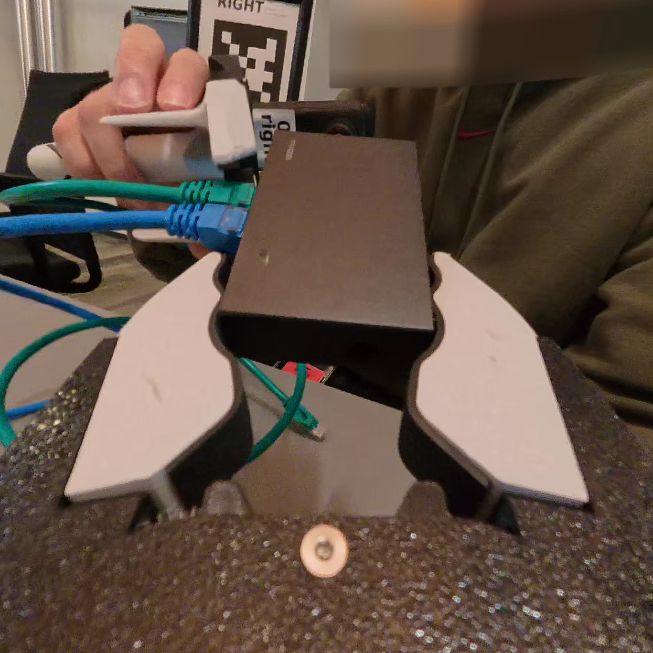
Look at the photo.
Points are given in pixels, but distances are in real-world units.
Between the point at (441, 369) and the point at (31, 128), the distance is 63.9 inches.
Of the point at (571, 231) and the point at (31, 128), the one farther from the camera is the point at (31, 128).
The camera is separated from the point at (517, 235) by 13.6 inches.
Of the two, the point at (284, 265) and the point at (441, 369), the farther is the point at (284, 265).
The distance separating the point at (613, 262) and the point at (467, 303) is roughly 11.7 inches.
